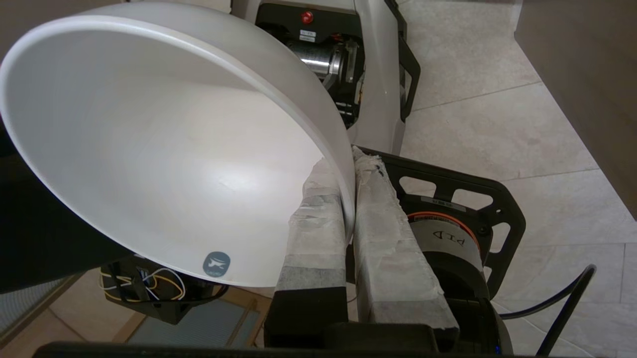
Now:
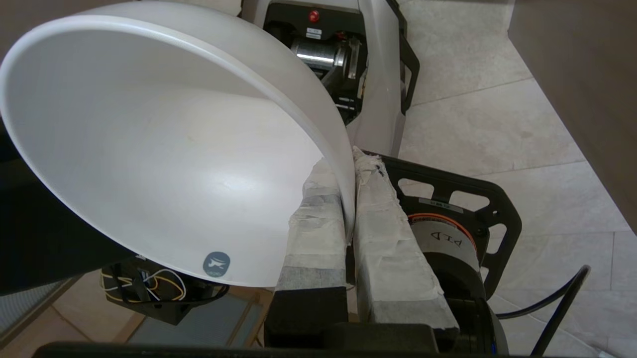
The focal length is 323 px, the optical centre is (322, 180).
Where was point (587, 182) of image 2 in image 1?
[597, 191]
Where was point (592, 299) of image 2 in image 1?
[600, 311]
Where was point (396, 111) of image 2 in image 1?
[396, 117]
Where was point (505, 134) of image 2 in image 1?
[510, 140]
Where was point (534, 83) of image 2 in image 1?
[542, 87]
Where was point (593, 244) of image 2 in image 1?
[602, 255]
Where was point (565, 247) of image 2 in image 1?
[572, 258]
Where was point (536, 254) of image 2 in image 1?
[542, 265]
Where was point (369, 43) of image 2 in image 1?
[366, 45]
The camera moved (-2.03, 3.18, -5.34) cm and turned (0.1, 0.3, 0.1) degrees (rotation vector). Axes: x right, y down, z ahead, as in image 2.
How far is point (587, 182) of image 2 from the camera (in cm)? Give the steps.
Same point in image 1: (597, 191)
Lens distortion: small
Without the rotation = (597, 191) rotated by (-0.1, -0.3, -0.1) degrees = (594, 191)
Disparity in y = 191 − 182 = 9 px, too small to triangulate
Depth ≈ 116.4 cm
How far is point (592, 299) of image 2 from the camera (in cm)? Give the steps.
Same point in image 1: (600, 311)
Lens distortion: small
Without the rotation = (600, 311) rotated by (-0.1, -0.3, -0.1) degrees = (597, 311)
Disparity in y = 311 − 299 = 12 px
Pixels from centre = 311 − 180 = 131 px
Depth = (focal length × move down − pixels from centre × move ahead) / disparity = (323 × 3.18 − 131 × (-5.34)) / 12 = (1027.14 − (-699.54)) / 12 = 1726.68 / 12 = 143.9 cm
